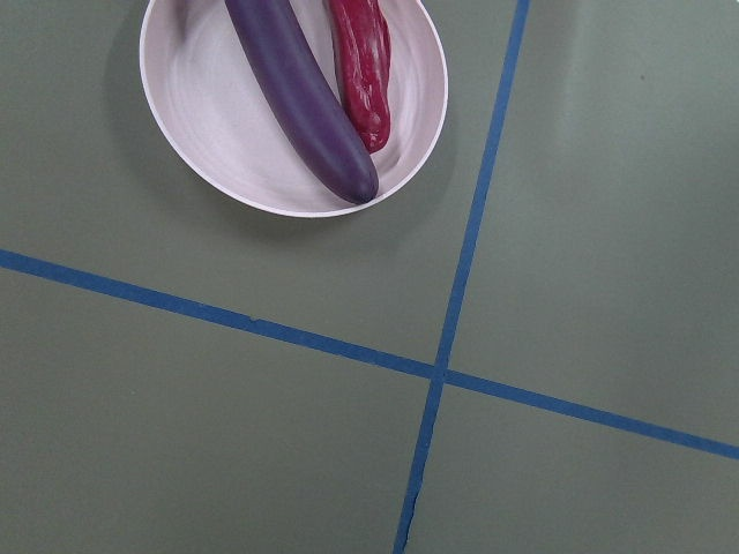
How far do you reckon the point at (x=87, y=435) is from the point at (x=415, y=446) (meters)? Reply in plain English.
=> A straight line from the point at (x=87, y=435) to the point at (x=415, y=446) would be 0.207 meters long.
What's the distance between the point at (x=225, y=129) and the point at (x=586, y=200) (meters)? Reply in plain English.
=> A string stretched from the point at (x=225, y=129) to the point at (x=586, y=200) would measure 0.277 meters.
Depth comparison between the point at (x=586, y=200) and the point at (x=87, y=435): which is farther? Reply in plain English.
=> Depth comparison of the point at (x=586, y=200) and the point at (x=87, y=435): the farther is the point at (x=586, y=200).
What is the direct line distance between the point at (x=318, y=132) and the point at (x=72, y=382) (meters)? Reply in plain English.
=> The distance from the point at (x=318, y=132) to the point at (x=72, y=382) is 0.212 meters.
Quick one: depth of the point at (x=189, y=46) (meters)? Reply in plain English.
=> From the viewpoint of this photo, the point at (x=189, y=46) is 0.348 meters away.
Which is at a greater distance from the camera, the point at (x=72, y=382) or the point at (x=415, y=446)? Reply in plain English.
=> Between the point at (x=72, y=382) and the point at (x=415, y=446), the more distant from the lens is the point at (x=415, y=446).
Estimate depth: the point at (x=225, y=129). In meters, please. Reply in plain English.
=> The point at (x=225, y=129) is at a depth of 0.350 meters.
